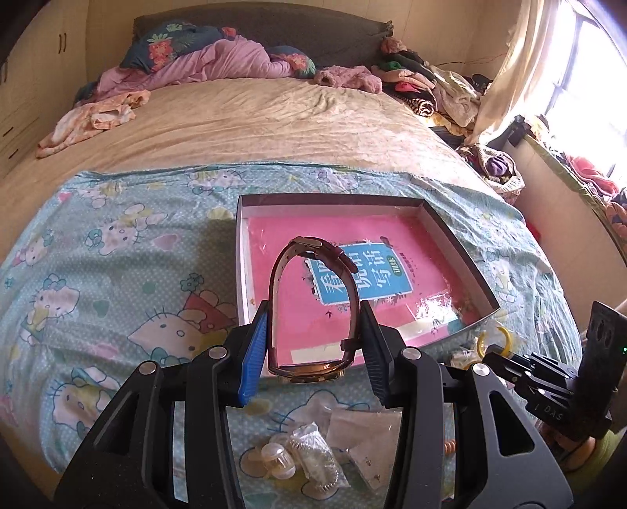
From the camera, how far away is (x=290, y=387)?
0.596 feet

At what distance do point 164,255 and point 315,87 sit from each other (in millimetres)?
1172

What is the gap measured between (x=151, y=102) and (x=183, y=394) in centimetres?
111.3

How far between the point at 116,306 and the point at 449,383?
11.68 inches

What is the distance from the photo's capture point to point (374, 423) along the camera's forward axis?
0.539 ft

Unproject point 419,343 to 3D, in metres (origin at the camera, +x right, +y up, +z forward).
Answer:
(0.116, -0.102, 0.231)

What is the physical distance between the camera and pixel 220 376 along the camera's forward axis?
0.067 meters

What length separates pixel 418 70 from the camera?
49.51 inches

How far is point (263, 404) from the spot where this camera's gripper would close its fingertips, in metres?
0.107

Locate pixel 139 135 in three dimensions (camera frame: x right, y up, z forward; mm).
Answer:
(-469, 309, 471)

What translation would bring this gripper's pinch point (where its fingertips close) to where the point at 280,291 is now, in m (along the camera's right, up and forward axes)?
(-0.034, -0.009, 0.121)

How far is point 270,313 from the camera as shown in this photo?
110 mm

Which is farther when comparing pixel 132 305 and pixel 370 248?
pixel 370 248

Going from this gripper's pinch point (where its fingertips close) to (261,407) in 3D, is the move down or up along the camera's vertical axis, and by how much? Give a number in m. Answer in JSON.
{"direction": "down", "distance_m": 0.096}

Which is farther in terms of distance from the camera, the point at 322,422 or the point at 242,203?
the point at 242,203

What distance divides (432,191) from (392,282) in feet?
0.968

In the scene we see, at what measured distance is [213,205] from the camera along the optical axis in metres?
0.321

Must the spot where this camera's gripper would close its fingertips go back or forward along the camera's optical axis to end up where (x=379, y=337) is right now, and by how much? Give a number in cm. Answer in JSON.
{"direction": "back", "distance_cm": 4.3}

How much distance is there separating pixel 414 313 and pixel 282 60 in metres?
1.476

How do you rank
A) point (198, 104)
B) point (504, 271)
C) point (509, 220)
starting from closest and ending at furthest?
point (504, 271) < point (509, 220) < point (198, 104)

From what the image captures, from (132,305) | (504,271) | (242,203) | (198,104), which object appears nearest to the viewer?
(132,305)

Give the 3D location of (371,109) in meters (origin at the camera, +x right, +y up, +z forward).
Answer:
(0.256, 0.613, 0.905)

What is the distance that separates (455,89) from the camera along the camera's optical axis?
1247mm

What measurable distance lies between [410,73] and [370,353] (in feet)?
5.884

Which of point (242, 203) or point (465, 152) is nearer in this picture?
point (242, 203)

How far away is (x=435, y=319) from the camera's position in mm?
255

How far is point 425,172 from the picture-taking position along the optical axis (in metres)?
0.547
